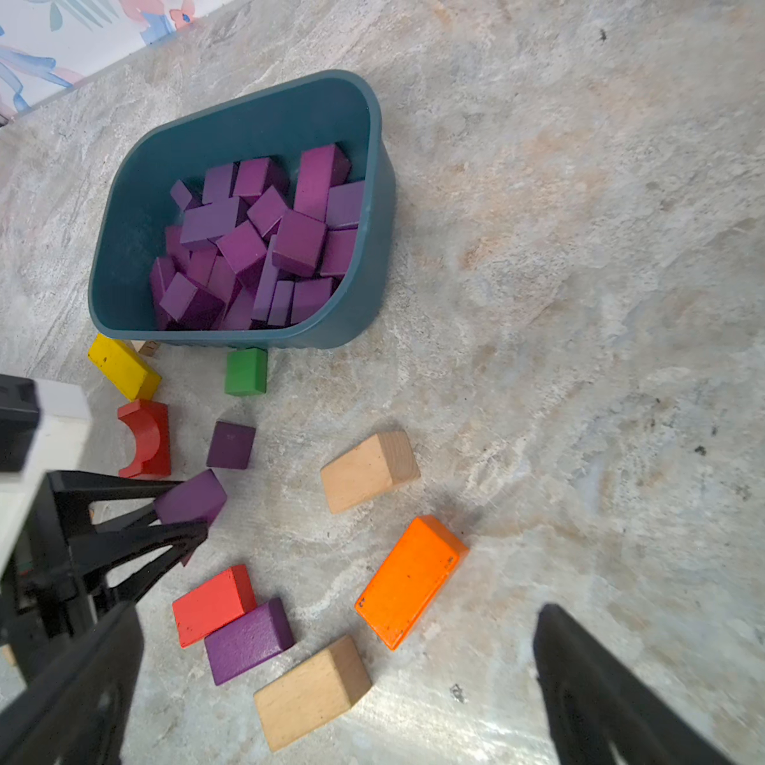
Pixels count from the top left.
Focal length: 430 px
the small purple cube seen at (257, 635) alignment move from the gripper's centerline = Left: 2 inches; down: 7 inches.
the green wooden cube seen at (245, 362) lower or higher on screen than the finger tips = Higher.
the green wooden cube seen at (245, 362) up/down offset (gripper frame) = Down: 2 inches.
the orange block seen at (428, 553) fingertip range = 6 inches.
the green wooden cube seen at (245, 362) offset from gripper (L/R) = Left: 3 inches.
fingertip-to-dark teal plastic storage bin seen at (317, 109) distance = 11 inches.
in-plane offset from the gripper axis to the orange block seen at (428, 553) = Right: 2 inches; down: 4 inches.
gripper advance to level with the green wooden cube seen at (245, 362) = 10 inches.
